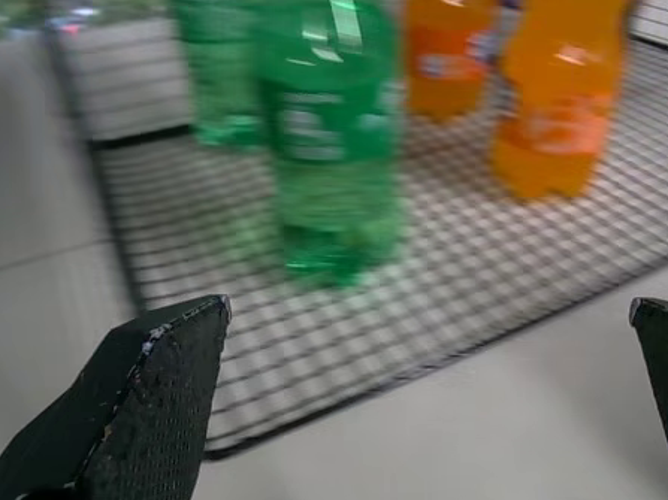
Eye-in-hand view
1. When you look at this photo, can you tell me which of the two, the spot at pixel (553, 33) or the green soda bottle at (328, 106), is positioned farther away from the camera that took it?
The spot at pixel (553, 33)
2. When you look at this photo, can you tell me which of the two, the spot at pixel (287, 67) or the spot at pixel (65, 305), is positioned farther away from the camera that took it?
The spot at pixel (65, 305)
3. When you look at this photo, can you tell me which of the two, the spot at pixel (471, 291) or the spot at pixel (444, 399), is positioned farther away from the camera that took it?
The spot at pixel (471, 291)
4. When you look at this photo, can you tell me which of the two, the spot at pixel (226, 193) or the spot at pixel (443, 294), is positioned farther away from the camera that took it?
The spot at pixel (226, 193)
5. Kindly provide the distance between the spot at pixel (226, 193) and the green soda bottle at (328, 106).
About 14.6 cm
